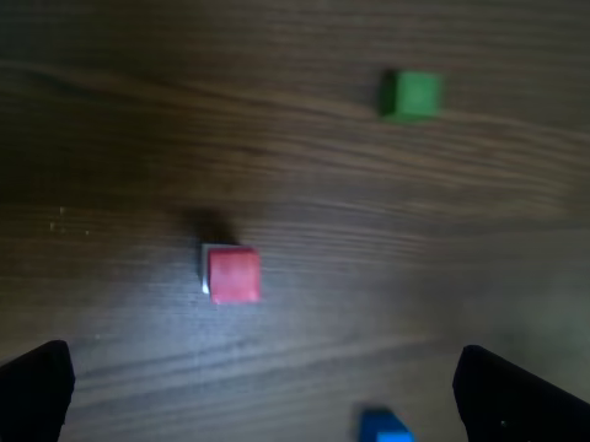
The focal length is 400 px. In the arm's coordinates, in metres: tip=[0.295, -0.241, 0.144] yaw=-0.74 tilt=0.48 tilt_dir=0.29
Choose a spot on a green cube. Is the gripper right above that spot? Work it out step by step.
Green cube: pixel (409, 87)
Spot straight below the gripper: (215, 276)
Error right in the image ~ 0.118 m
Error up in the image ~ 0.109 m
Image right, in the arm's axes = (cos(yaw), sin(yaw)) = (cos(-0.74), sin(-0.74)) = (0.738, -0.674)
Image up, in the arm's axes = (-sin(yaw), cos(yaw)) = (0.674, 0.738)
Move = error right * image right + error up * image up = 0.118 * (0.738, -0.674) + 0.109 * (0.674, 0.738) = (0.161, 0.001) m
Goal = tip + move = (0.295, -0.241) + (0.161, 0.001) = (0.456, -0.240) m
Length of the move = sqrt(0.161**2 + 0.001**2) = 0.161 m
Lined up (within 0.02 m)? 0.161 >= 0.02, so no
